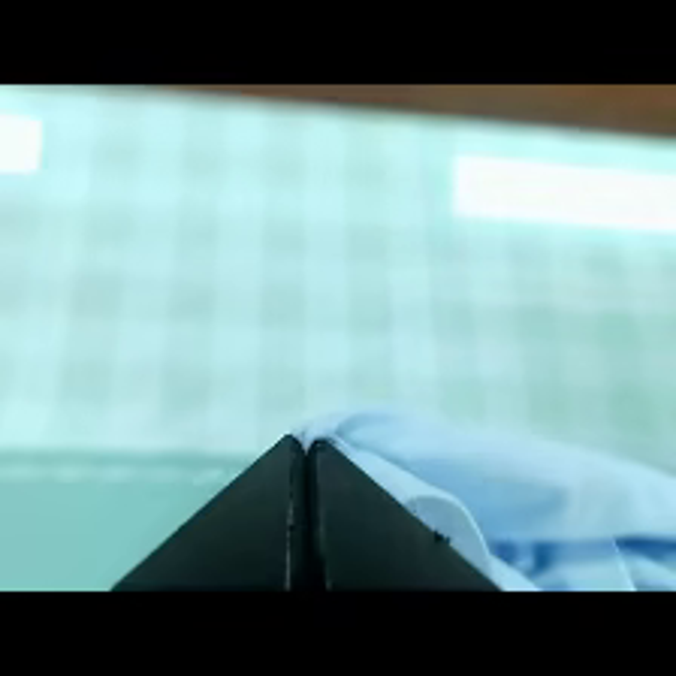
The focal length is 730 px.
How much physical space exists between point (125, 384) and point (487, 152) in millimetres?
440

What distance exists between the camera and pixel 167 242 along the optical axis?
2.141ft

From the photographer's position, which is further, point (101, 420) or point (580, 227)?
point (580, 227)

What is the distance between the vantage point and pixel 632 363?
0.672 m

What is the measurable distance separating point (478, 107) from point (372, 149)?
136 millimetres

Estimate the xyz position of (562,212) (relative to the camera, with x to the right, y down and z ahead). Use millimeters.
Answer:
(252, -140, 737)

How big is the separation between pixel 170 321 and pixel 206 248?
8.0 cm

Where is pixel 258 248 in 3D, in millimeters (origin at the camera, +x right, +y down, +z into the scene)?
(-52, -93, 664)

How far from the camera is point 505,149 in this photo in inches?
29.89

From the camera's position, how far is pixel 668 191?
2.528 ft

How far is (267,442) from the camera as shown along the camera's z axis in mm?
588

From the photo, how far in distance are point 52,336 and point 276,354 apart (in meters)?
0.186

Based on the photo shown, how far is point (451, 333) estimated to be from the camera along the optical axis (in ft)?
2.155

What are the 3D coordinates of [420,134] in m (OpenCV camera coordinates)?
(0.109, -0.222, 0.745)

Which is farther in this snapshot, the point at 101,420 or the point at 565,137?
the point at 565,137

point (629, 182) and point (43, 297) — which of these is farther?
point (629, 182)

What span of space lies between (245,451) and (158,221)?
0.752 feet

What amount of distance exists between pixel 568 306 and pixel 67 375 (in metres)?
0.457

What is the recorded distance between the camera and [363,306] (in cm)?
65.5

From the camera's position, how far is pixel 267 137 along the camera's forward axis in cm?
71.4

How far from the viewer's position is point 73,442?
56.5cm
